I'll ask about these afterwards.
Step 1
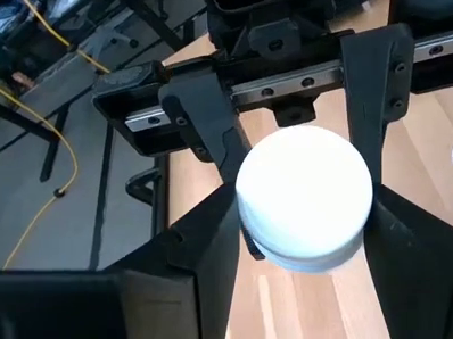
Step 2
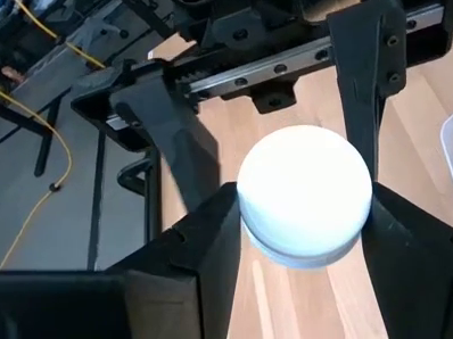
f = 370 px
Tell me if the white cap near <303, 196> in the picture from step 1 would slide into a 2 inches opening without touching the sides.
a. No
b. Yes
b.
